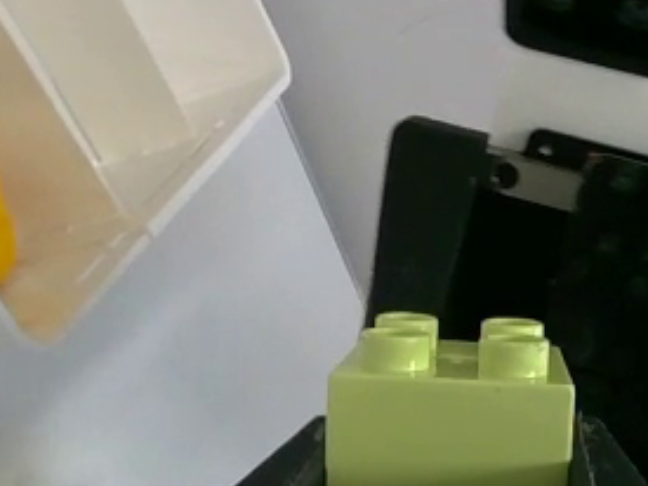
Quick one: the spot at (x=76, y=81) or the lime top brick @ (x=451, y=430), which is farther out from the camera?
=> the spot at (x=76, y=81)
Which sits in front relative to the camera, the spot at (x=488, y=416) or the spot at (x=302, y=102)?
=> the spot at (x=488, y=416)
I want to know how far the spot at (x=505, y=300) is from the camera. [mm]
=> about 210 mm
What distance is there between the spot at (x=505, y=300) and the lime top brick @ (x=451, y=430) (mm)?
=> about 99 mm
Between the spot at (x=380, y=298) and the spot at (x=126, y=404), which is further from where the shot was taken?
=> the spot at (x=126, y=404)
